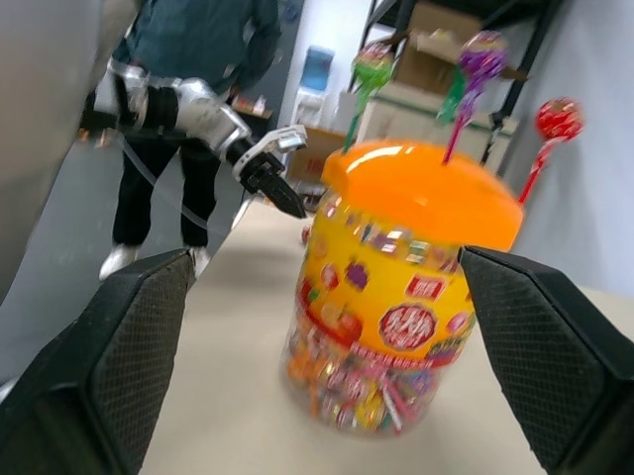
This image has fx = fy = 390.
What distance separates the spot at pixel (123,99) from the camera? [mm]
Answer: approximately 413 mm
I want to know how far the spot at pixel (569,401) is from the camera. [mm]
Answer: approximately 63 mm
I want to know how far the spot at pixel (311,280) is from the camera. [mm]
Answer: approximately 280 mm
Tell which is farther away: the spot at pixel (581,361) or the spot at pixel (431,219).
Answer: the spot at pixel (431,219)
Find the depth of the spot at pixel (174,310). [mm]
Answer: approximately 88 mm
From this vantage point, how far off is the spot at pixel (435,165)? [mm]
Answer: approximately 250 mm
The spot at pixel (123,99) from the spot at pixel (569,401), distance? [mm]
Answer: approximately 460 mm
